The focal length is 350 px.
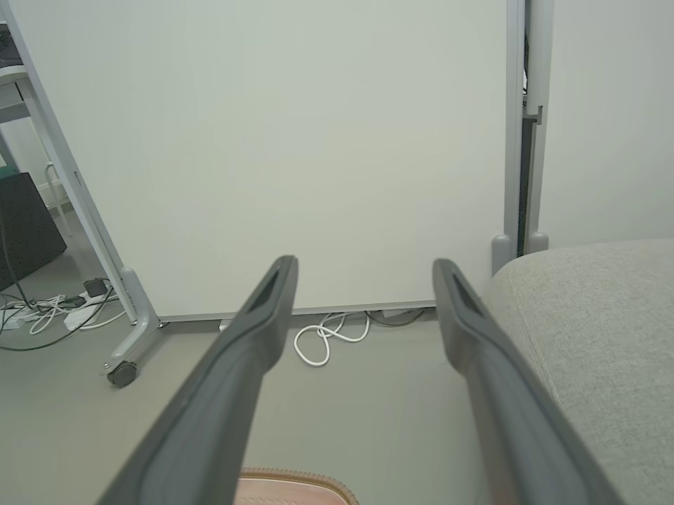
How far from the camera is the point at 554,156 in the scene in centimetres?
62.8

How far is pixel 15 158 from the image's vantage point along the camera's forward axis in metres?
1.915

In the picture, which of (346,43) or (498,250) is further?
(498,250)

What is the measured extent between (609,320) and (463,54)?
51.1 centimetres

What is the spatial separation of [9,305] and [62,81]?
110.3cm

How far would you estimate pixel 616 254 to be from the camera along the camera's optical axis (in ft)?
1.247

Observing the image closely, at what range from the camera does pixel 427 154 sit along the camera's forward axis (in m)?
0.675

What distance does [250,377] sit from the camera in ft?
0.250

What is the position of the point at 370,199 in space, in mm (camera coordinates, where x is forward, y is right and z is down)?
(741, 71, -114)

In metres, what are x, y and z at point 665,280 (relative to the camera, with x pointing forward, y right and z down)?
(0.310, 0.332, 0.028)

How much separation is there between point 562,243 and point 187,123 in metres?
0.839

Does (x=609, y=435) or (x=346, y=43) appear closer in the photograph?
(x=609, y=435)

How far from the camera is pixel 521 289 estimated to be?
39.0 centimetres

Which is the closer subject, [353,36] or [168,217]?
[353,36]

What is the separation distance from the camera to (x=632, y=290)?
0.312m

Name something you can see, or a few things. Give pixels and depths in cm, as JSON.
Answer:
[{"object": "seat", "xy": [665, 337], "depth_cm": 25.3}]

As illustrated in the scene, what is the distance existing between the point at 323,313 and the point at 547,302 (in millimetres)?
625

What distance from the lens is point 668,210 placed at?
24.54 inches
